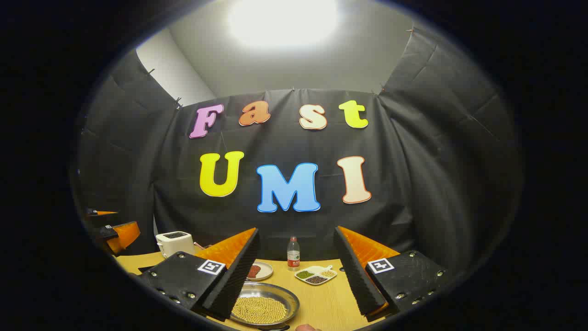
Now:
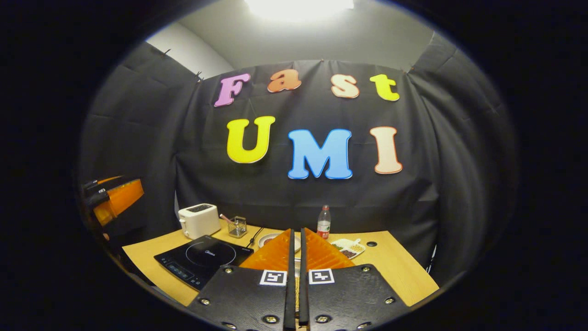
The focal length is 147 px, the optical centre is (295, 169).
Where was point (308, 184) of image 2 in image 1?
[277, 216]
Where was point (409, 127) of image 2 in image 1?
[378, 153]
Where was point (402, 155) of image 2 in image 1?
[371, 183]
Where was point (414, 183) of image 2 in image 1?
[384, 209]
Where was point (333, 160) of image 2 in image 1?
[300, 194]
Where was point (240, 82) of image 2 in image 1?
[214, 113]
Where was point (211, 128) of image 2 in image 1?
[185, 159]
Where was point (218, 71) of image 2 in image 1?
[197, 98]
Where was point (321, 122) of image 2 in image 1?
[289, 156]
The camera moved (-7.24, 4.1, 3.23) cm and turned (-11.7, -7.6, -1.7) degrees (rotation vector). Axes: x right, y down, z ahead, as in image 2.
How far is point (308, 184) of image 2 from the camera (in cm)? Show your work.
Same point in image 1: (277, 216)
Lens distortion: too large to triangulate
Depth by eye ≈ 78.2 cm
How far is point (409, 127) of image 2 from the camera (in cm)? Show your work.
Same point in image 1: (378, 153)
Lens distortion: too large to triangulate
Depth by eye ≈ 65.5 cm
